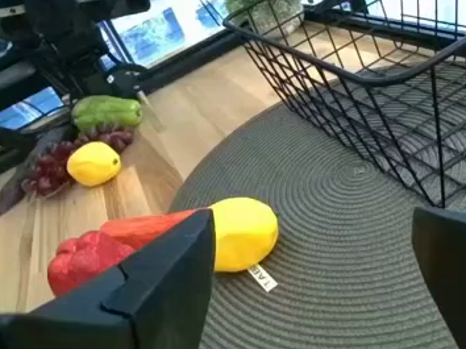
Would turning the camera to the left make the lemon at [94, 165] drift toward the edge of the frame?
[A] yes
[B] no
B
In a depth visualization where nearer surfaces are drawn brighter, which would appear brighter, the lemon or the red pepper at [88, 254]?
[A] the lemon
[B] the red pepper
B
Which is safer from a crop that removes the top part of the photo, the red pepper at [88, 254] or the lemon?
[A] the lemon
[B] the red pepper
B
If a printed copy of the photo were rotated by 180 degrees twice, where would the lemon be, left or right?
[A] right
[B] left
B
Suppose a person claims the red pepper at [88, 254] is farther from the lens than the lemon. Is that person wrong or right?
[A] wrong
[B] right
A
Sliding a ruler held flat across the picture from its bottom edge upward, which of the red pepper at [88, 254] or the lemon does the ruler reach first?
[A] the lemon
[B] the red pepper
B
